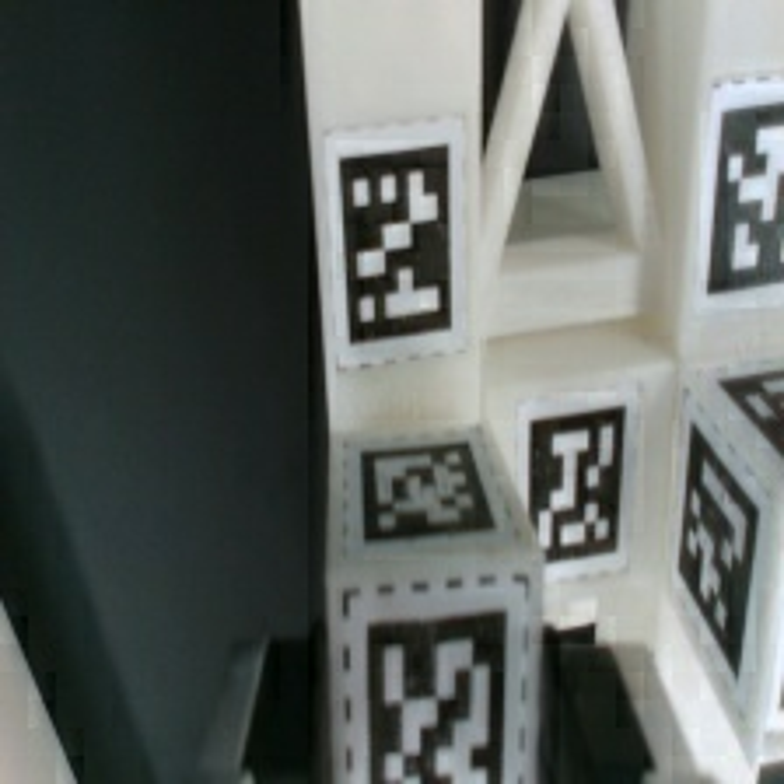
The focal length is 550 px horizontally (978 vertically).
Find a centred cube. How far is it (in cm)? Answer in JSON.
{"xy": [435, 568], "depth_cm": 7.4}
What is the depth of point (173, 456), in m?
0.219
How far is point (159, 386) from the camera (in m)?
0.212
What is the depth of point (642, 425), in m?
0.119
